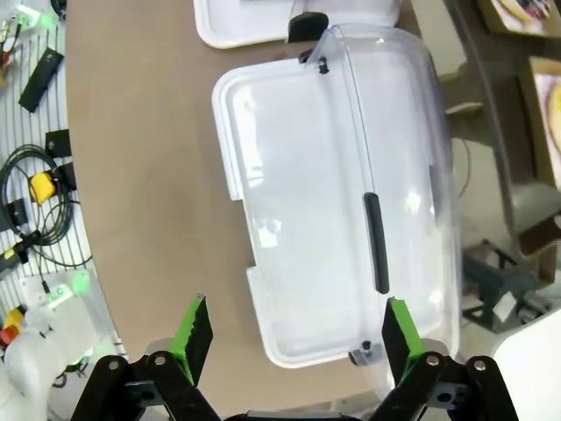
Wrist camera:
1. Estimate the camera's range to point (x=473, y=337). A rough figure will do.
54 inches
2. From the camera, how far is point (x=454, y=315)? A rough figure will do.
14 inches
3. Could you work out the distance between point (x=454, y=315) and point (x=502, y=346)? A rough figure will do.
15 inches
